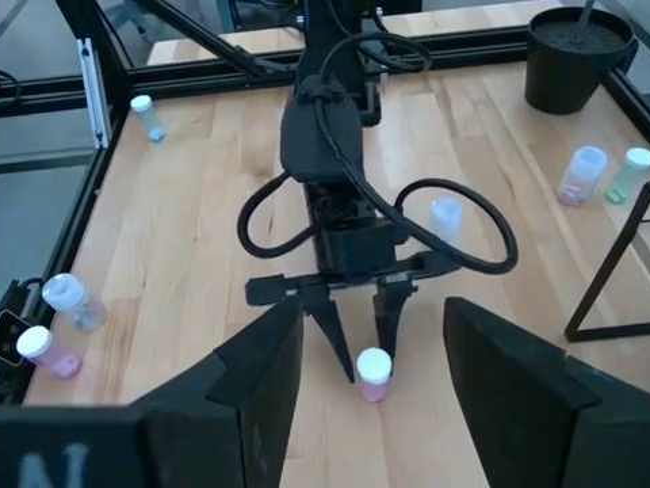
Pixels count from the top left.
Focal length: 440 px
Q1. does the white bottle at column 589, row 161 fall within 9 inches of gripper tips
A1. nope

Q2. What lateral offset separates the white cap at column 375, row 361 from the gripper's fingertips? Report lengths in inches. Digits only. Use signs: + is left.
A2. -0.9

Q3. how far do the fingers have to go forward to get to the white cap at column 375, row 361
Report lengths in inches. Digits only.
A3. 7.5

